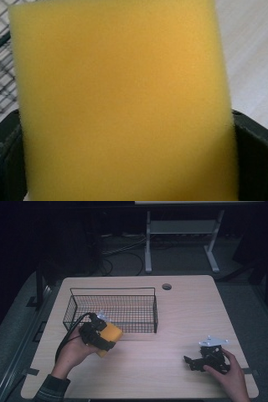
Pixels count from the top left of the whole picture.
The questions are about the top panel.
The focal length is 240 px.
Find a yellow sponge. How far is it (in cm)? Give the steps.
Position in the image: (123, 108)
Endpoints: (23, 131), (230, 108)
Apparent span = sqrt((230 - 23)^2 + (131 - 108)^2) = 208 px
Real span: about 6.8 cm
Distance from the camera = focal length * real span / apparent span = 240 * 6.8 / 208 = 7.8 cm
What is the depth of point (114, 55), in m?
0.073
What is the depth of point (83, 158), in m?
0.073
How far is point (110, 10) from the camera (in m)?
0.073
